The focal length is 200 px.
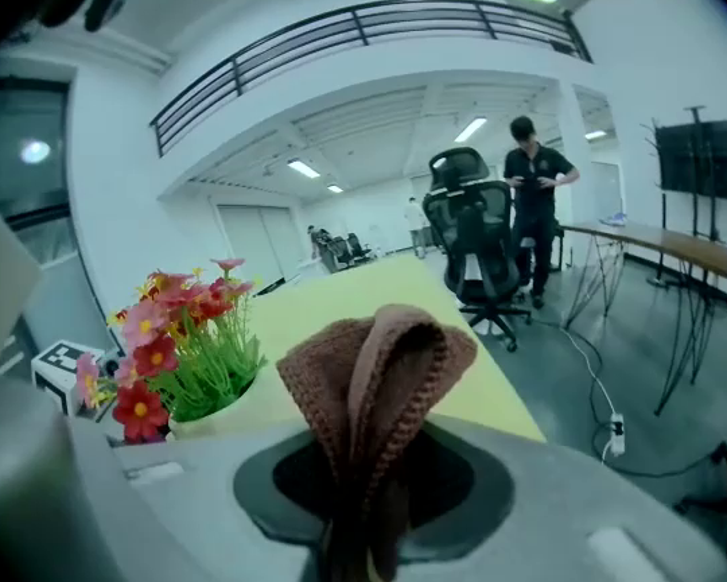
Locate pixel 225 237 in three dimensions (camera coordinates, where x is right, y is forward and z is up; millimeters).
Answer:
(-2573, 3399, 1020)

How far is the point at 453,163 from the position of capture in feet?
2.853

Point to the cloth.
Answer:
(373,364)

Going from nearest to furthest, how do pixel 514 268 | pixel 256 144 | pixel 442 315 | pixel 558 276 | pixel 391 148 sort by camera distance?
1. pixel 442 315
2. pixel 514 268
3. pixel 558 276
4. pixel 256 144
5. pixel 391 148

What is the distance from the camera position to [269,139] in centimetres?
248.2

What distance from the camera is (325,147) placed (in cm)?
332.6

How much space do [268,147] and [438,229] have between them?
122.05 inches

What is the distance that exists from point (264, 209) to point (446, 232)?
17.331 feet

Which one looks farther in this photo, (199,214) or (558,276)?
(199,214)

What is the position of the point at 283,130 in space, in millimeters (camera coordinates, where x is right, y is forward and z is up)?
(-1035, 2169, 2051)

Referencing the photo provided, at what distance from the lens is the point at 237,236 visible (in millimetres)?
3892

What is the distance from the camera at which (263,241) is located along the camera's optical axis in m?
4.756

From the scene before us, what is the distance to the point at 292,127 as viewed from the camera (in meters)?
2.309

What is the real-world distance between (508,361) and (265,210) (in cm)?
591.3

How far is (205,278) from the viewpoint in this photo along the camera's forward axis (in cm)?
282.5

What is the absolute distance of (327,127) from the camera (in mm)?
2661

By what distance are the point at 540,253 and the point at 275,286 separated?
521.2 cm

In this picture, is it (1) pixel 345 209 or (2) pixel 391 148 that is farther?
(1) pixel 345 209
